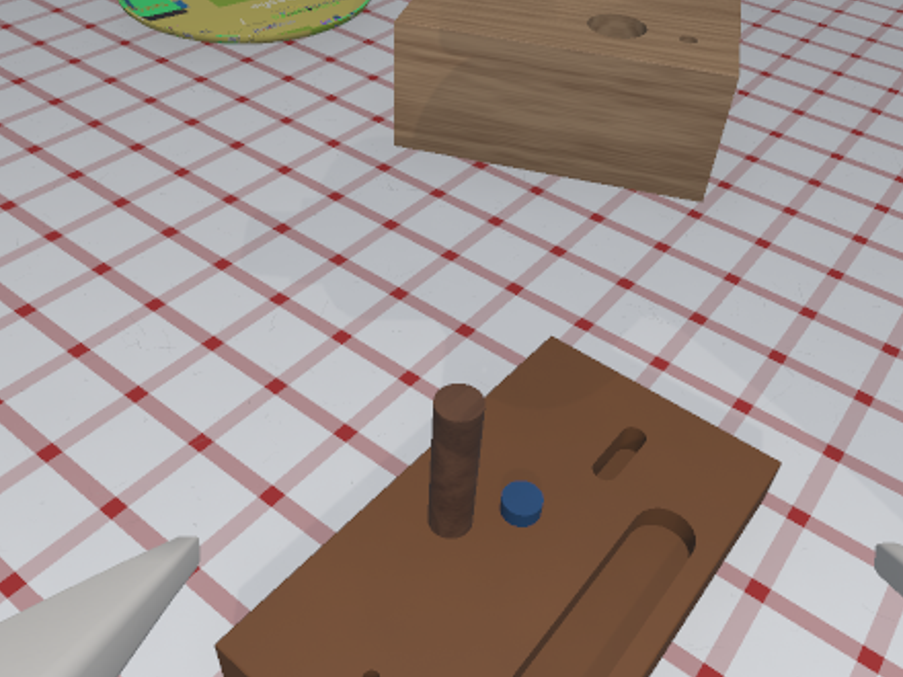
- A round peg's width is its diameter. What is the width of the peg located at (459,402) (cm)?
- 1.4cm
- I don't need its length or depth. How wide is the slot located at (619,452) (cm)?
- 0.9cm
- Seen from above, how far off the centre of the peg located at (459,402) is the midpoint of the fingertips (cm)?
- 8.1cm
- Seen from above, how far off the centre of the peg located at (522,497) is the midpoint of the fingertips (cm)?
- 8.6cm
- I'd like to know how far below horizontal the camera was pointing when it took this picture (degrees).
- 43°
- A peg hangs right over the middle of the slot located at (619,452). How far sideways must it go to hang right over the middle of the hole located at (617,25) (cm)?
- 23.8cm
